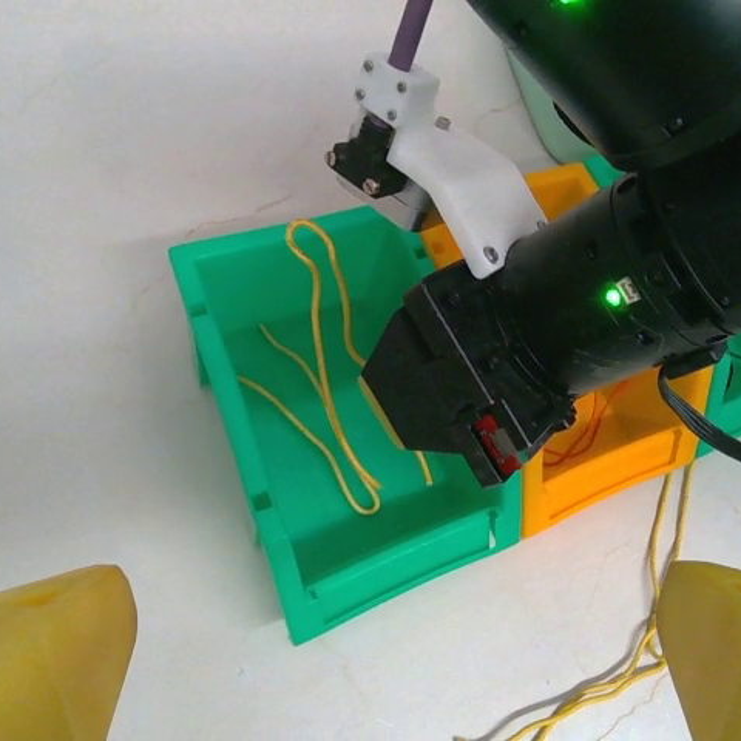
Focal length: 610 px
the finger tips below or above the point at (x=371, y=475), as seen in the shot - below
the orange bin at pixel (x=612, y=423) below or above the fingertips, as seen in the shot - above
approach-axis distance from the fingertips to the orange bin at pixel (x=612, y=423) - 25 centimetres
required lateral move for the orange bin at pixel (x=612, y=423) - right
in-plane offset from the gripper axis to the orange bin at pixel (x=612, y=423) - 14 centimetres right / 12 centimetres down
